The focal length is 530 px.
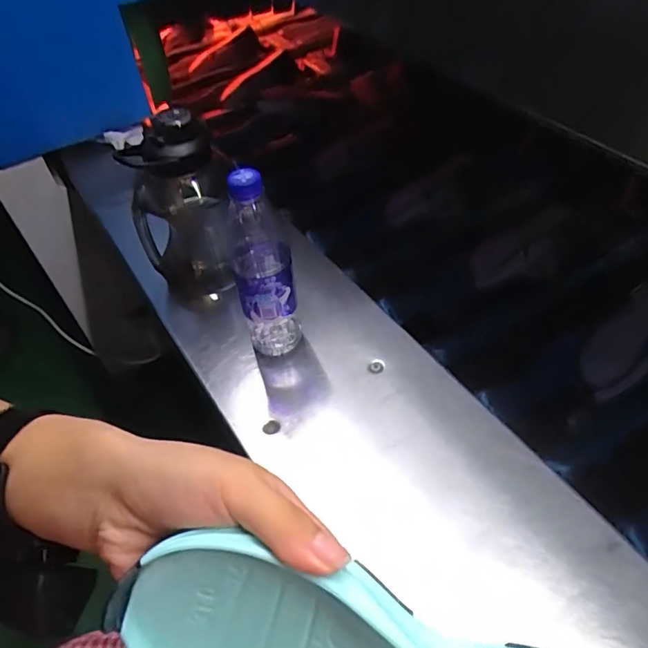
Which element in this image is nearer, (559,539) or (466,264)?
(559,539)

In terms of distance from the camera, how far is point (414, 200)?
2.640 ft

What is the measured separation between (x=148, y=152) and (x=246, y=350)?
9.74 inches

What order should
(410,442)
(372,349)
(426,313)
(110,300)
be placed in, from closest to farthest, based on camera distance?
1. (410,442)
2. (372,349)
3. (426,313)
4. (110,300)

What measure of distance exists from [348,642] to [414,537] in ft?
0.964

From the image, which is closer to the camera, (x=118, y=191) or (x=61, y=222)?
(x=118, y=191)

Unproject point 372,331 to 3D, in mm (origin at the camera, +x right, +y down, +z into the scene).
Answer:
(58, 9, 638)

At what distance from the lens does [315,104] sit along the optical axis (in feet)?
3.170

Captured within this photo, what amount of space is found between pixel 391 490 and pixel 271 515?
0.334 m

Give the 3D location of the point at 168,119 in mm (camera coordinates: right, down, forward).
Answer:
(-171, -224, 579)

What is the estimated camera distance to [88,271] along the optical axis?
1.195 metres

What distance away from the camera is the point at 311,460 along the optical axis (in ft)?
1.811

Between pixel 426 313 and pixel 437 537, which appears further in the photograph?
pixel 426 313

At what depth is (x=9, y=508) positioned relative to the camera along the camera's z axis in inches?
9.50

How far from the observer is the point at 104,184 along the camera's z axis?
2.798ft

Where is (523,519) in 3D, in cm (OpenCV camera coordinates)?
(18.0, 17.6, 47.5)

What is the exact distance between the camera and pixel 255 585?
0.706 ft

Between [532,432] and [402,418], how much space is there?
0.508 ft

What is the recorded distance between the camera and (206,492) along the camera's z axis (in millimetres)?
207

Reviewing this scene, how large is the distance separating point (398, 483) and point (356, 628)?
31.3 cm

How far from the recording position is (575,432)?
57.8 cm

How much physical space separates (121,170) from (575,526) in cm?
73.2

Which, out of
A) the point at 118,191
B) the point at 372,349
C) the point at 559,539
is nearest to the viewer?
the point at 559,539
